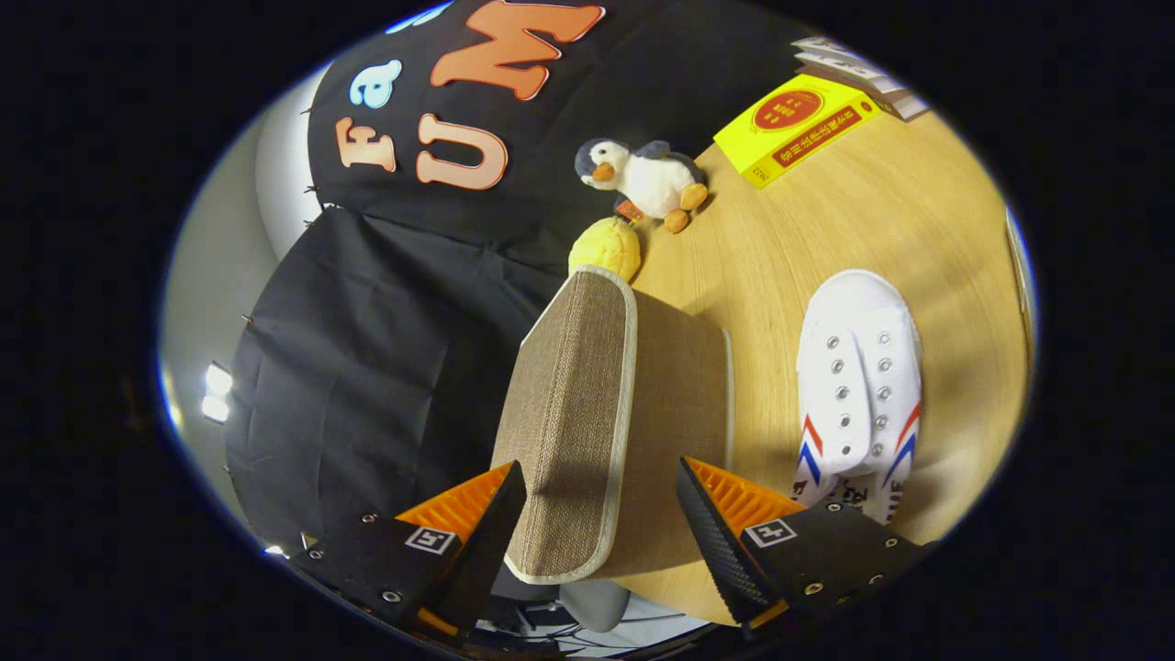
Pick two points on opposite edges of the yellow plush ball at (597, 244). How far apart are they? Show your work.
True size ≈ 11.8 cm
Edge pixels: (574, 241), (640, 251)
Apparent size = √((640 - 574)² + (251 - 241)²) = 67 px
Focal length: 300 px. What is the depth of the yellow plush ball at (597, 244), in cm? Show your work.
Depth = focal length × true size / apparent size = 300 × 11.8 / 67 = 52.8 cm
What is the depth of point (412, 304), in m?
0.894
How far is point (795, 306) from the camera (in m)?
0.229
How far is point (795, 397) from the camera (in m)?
0.200
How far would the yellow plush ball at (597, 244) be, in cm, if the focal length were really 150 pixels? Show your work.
Depth = focal length × true size / apparent size = 150 × 11.8 / 67 = 26.4 cm
